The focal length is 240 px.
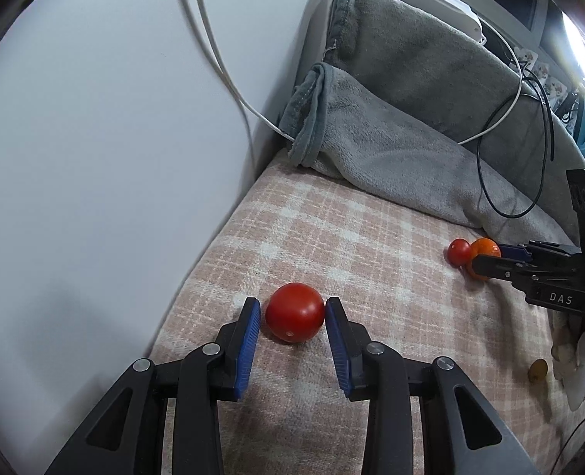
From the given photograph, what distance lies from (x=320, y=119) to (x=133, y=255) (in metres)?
0.17

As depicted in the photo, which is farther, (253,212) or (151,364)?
(253,212)

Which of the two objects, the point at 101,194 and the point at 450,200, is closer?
the point at 101,194

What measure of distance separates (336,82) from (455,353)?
24.2 centimetres

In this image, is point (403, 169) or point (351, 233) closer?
point (351, 233)

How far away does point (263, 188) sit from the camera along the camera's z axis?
19.7 cm

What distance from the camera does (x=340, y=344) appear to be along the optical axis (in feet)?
0.26

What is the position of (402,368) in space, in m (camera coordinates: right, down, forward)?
(0.035, 0.041, 0.061)

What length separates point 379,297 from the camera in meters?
0.15

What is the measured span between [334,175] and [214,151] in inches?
4.67

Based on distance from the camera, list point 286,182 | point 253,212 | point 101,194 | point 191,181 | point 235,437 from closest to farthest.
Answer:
1. point 101,194
2. point 235,437
3. point 191,181
4. point 253,212
5. point 286,182

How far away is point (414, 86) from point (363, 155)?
0.11 m

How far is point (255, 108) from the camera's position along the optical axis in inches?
6.32

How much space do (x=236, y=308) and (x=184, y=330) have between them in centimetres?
3.3

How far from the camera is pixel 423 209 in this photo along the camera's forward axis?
215 millimetres

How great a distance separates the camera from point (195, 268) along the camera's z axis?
14.4cm

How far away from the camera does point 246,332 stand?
8.6 centimetres

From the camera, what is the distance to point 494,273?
14.4cm

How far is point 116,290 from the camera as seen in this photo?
0.08 metres

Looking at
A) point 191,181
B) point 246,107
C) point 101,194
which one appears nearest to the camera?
point 101,194

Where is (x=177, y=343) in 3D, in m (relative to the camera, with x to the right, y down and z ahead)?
(-0.063, 0.058, 0.110)

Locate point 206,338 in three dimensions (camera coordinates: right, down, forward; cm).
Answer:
(-4.6, 5.4, 11.4)

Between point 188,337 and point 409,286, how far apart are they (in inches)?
6.02
